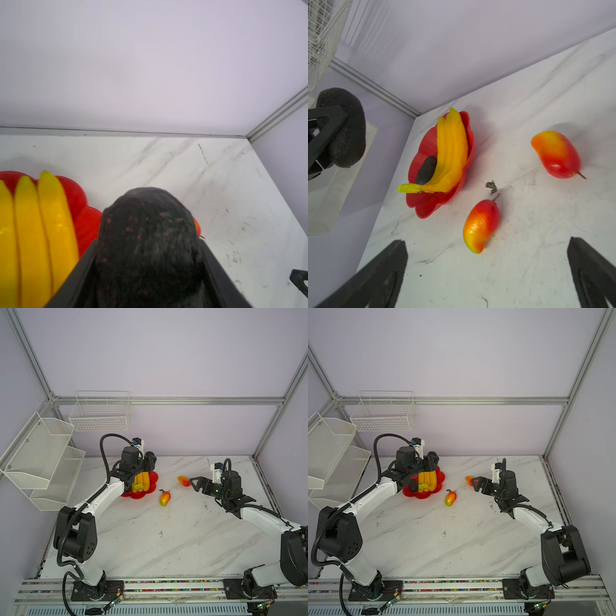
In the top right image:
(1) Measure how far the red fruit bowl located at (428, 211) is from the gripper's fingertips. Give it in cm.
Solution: Approx. 31.3 centimetres
